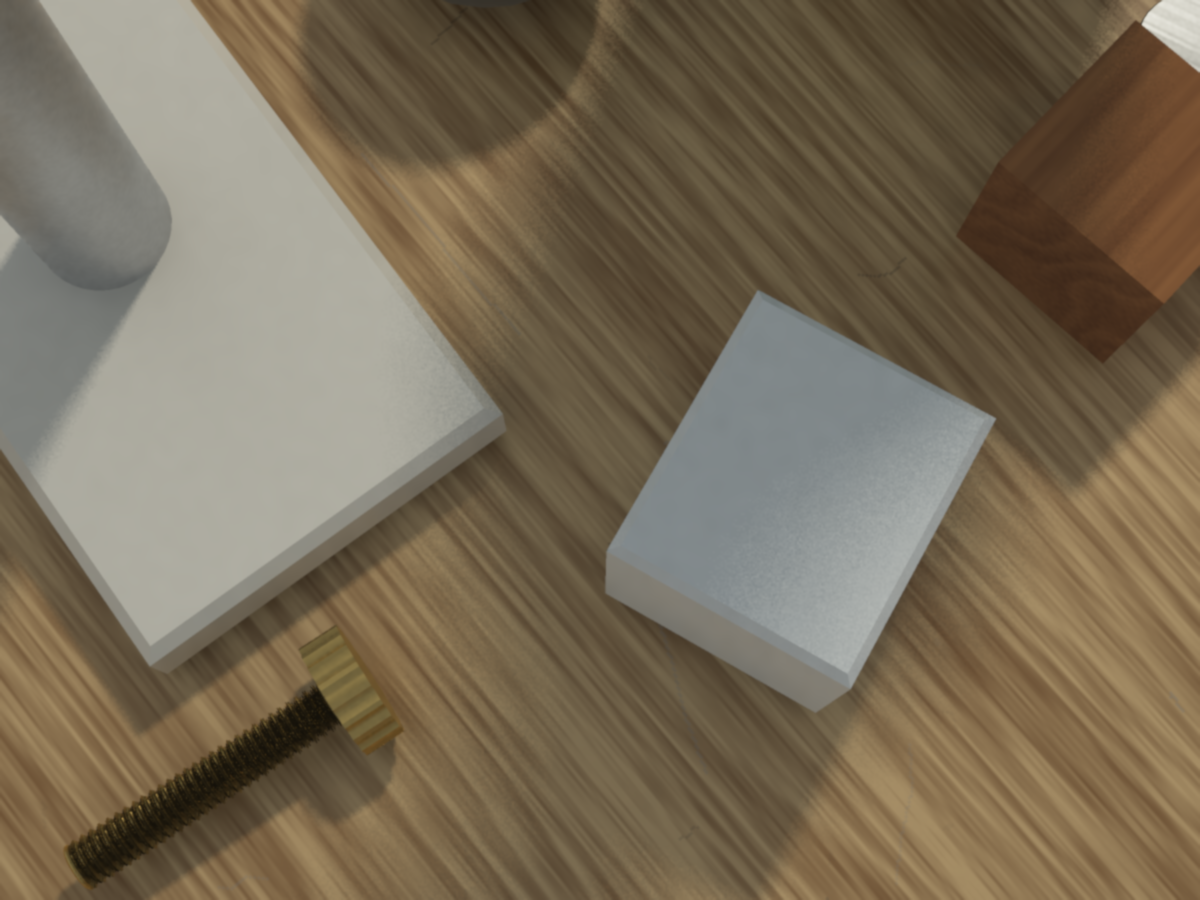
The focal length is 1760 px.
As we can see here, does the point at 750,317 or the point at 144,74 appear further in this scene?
the point at 144,74

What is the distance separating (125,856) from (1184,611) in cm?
16.7

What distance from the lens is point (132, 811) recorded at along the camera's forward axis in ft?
0.85

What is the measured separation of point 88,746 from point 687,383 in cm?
11.0

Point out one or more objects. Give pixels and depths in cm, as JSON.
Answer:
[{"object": "bolt", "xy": [245, 759], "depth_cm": 26.1}]

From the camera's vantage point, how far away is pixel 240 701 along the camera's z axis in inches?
10.81

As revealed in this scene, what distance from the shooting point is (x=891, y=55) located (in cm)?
30.0

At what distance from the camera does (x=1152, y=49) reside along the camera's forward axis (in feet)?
0.87

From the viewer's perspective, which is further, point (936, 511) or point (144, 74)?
point (144, 74)

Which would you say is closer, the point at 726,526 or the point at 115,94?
the point at 726,526

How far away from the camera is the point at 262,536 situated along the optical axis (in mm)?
265

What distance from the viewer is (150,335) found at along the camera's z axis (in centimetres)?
27.3

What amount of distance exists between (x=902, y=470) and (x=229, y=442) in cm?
10.2

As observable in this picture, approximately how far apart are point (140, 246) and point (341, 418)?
0.04 meters

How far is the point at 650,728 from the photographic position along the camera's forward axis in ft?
0.90

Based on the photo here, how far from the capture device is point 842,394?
24.3 cm

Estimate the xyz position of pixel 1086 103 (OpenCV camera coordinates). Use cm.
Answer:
(7.3, -5.2, 26.3)

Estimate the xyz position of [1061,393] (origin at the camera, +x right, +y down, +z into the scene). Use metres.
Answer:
(0.075, -0.009, 0.286)
